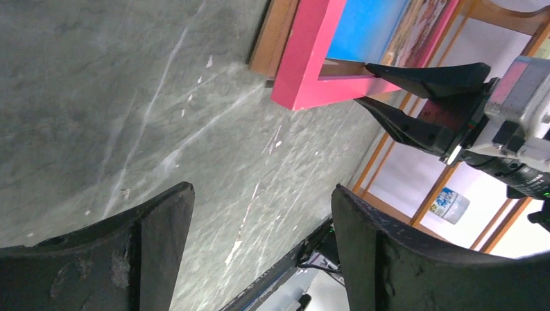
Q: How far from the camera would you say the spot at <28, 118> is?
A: About 10.3 centimeters.
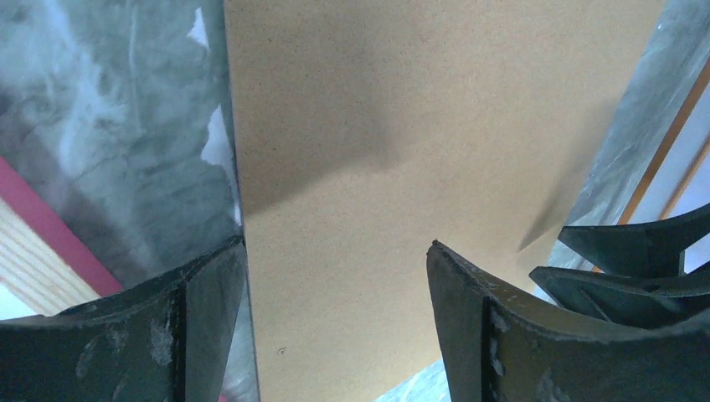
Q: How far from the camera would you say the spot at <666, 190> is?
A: About 46.7 centimeters.
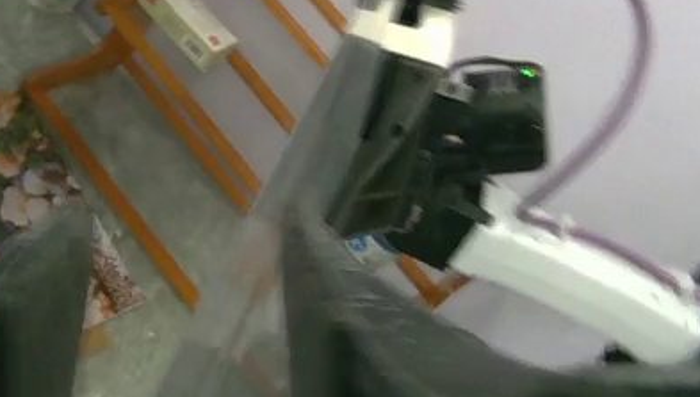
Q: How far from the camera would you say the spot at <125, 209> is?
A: About 85.3 centimeters.
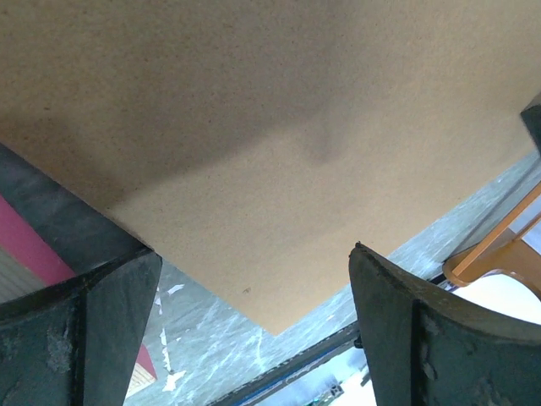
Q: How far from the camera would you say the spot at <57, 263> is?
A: About 11.5 centimeters.
